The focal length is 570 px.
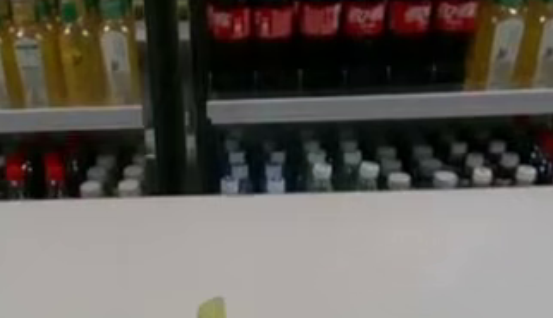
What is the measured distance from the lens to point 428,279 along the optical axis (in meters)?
0.369

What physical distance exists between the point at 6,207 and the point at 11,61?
573 millimetres

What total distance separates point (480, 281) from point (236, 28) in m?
0.659

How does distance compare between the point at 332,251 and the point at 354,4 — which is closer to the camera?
the point at 332,251

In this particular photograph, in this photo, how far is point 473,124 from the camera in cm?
122.8

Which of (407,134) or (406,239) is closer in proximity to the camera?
(406,239)

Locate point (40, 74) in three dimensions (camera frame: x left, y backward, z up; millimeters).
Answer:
(396, -934, 141)

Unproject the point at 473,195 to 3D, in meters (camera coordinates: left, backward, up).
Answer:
(-0.153, -0.470, -0.030)

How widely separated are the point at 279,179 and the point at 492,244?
67.5cm

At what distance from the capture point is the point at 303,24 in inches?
37.56

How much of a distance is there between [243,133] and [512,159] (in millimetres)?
510

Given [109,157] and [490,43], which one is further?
[109,157]

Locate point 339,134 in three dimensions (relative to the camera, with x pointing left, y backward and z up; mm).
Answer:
(-121, -1188, 45)

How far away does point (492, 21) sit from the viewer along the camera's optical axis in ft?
3.166

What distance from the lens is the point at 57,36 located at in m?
0.937

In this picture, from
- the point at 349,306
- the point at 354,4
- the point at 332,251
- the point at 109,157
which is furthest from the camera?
the point at 109,157

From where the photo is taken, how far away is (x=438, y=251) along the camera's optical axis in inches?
15.70

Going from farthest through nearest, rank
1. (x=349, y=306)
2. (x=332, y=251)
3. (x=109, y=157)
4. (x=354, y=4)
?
(x=109, y=157) → (x=354, y=4) → (x=332, y=251) → (x=349, y=306)

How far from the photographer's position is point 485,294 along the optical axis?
14.01 inches

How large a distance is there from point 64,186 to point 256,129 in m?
0.413

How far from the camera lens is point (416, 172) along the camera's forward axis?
1118mm

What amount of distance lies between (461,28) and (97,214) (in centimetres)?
72.3

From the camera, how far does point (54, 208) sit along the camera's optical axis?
442 mm
